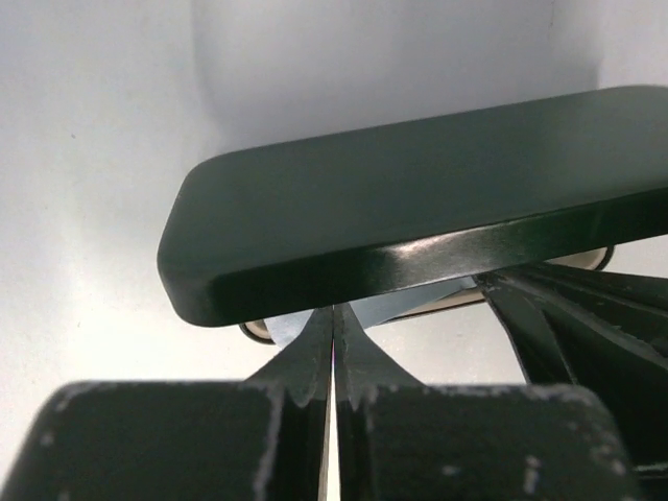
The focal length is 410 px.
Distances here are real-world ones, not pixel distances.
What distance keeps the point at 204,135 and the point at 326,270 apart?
3.67 inches

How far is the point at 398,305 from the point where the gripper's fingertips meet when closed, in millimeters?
44

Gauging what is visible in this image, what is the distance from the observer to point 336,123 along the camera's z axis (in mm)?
153

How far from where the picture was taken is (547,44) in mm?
151

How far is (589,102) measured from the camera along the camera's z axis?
0.470 ft

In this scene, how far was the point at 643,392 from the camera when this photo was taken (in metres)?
0.10

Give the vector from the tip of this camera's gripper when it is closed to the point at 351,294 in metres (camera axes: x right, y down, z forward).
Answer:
(0.005, -0.009, -0.064)

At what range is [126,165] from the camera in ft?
0.49

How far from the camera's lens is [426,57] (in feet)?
0.48

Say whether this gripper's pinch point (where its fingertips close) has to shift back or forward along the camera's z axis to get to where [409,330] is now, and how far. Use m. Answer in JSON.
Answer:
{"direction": "forward", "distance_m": 0.050}

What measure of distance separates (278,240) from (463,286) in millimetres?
123

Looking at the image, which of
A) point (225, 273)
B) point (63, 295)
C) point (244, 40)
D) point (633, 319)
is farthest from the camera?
point (63, 295)

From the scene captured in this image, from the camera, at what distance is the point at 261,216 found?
0.313 feet

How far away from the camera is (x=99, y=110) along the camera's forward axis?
0.457 ft

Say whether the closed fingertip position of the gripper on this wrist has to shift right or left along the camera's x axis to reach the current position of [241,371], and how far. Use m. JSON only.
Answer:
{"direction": "left", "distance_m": 0.044}

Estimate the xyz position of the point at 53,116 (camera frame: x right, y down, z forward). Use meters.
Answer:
(-0.097, -0.047, 0.138)

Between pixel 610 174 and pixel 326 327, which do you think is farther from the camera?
pixel 326 327

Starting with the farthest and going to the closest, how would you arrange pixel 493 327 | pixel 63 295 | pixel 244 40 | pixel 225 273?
pixel 493 327, pixel 63 295, pixel 244 40, pixel 225 273

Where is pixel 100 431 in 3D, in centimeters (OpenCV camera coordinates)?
(-1.9, 1.4, 3.2)

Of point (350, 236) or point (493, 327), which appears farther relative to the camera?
point (493, 327)

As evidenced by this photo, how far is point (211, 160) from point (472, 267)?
0.10 m

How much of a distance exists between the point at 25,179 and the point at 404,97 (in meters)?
0.14

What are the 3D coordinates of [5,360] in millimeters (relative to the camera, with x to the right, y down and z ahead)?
(-144, 46, 175)

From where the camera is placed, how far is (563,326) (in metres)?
0.13

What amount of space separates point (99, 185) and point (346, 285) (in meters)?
0.12

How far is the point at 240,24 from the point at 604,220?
0.12m

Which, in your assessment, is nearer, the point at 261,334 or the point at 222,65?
the point at 222,65
